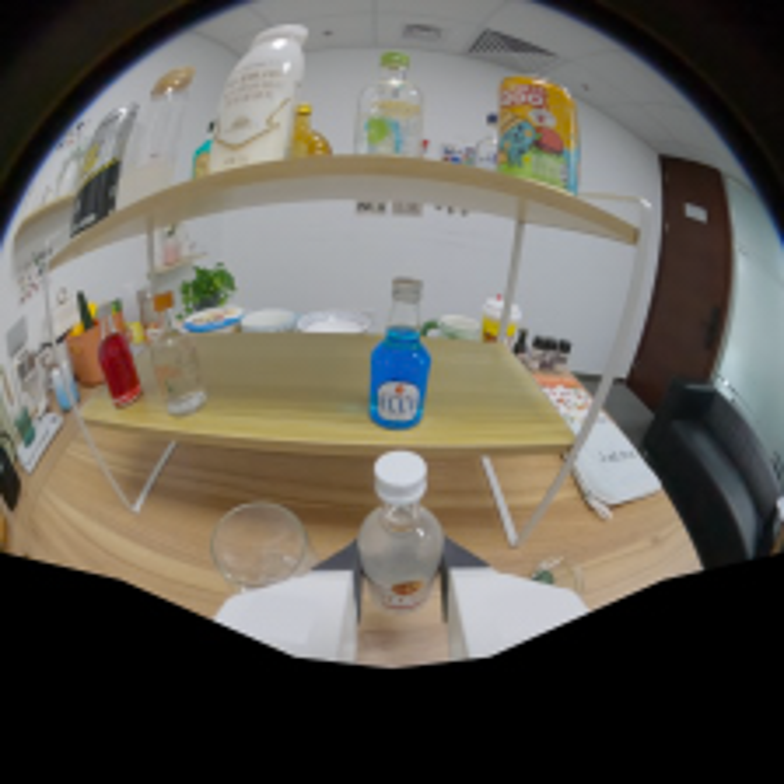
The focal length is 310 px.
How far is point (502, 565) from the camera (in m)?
0.28
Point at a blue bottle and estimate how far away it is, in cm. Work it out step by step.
Location: (400, 376)
Edge pixels: (372, 351), (428, 355)
Apparent size = sqrt((428 - 372)^2 + (355 - 351)^2) = 56 px
Real size: about 3.5 cm
Depth = focal length * real size / apparent size = 310 * 3.5 / 56 = 19.4 cm
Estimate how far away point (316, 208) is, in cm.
160.4
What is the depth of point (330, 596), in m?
0.08
